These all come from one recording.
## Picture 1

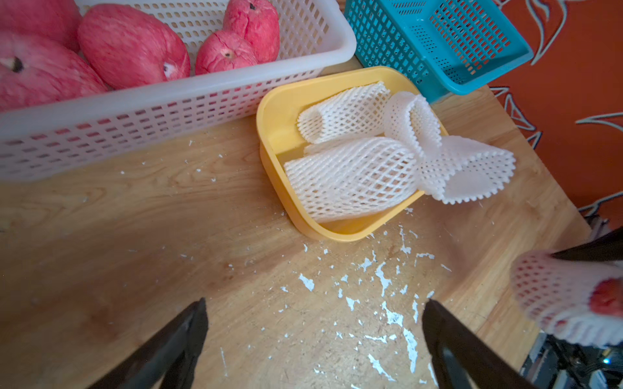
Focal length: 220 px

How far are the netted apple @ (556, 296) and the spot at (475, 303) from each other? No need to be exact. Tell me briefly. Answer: approx 5in
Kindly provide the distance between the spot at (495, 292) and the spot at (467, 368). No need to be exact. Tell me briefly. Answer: Around 13in, point to point.
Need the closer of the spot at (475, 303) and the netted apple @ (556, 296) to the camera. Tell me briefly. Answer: Looks like the netted apple @ (556, 296).
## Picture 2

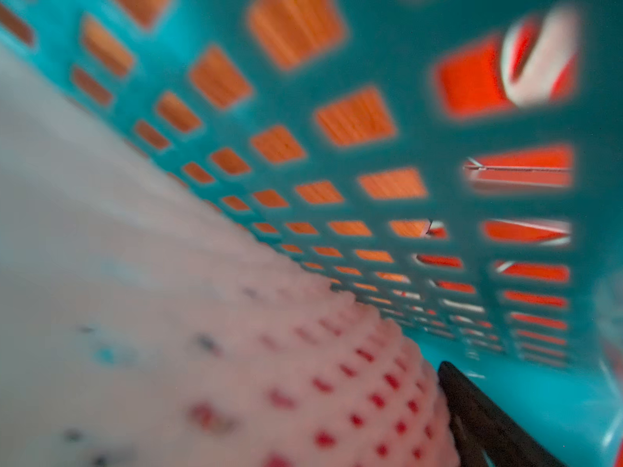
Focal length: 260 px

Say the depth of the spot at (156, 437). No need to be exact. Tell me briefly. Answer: Roughly 2in from the viewpoint.
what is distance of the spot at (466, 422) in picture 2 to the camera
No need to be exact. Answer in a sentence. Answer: It's 3in away.
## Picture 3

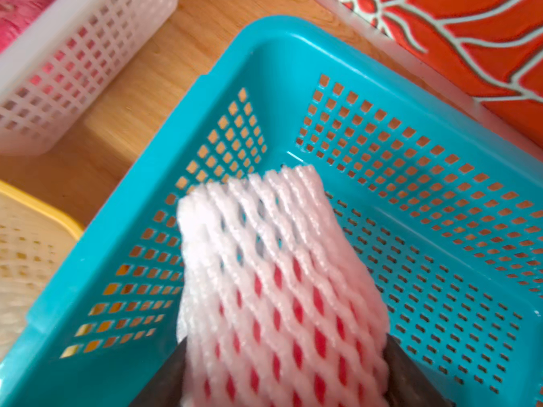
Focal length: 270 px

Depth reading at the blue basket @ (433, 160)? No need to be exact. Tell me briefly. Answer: 7in.
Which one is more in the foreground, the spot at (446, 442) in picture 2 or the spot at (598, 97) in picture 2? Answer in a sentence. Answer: The spot at (598, 97) in picture 2 is the nearer one.
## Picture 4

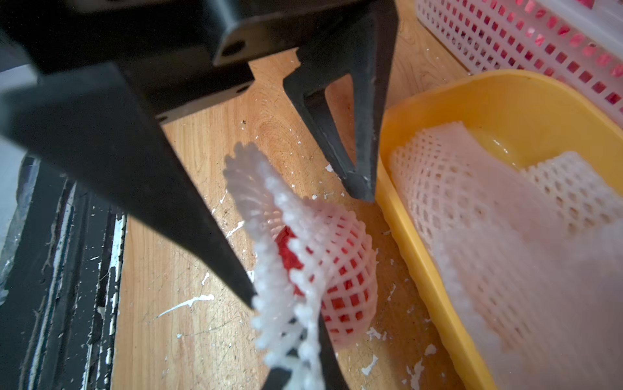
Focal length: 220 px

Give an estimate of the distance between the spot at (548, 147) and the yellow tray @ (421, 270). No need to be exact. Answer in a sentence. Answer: I'd say 6in.
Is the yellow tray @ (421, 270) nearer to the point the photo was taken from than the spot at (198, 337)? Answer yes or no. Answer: yes
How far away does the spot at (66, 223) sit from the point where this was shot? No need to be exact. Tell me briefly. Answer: Looks like 9in.
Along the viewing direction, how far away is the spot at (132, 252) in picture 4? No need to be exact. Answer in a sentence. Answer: It's about 9in away.
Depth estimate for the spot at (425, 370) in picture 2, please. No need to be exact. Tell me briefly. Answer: 3in from the camera.
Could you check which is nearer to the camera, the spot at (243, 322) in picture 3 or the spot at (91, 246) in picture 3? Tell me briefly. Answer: The spot at (243, 322) in picture 3, it seems.
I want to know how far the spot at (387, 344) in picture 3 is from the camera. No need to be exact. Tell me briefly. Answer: 3in, roughly.
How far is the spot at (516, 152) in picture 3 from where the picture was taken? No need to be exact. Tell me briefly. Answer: Close to 6in.
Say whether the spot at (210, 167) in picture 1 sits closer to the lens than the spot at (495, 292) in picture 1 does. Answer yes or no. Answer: yes
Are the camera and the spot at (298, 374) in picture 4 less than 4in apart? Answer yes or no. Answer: yes
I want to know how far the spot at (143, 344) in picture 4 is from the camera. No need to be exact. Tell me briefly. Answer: 7in or so.
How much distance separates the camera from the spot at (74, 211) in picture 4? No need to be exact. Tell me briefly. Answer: Maybe 10in.
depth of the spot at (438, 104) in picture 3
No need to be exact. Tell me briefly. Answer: Approximately 6in.
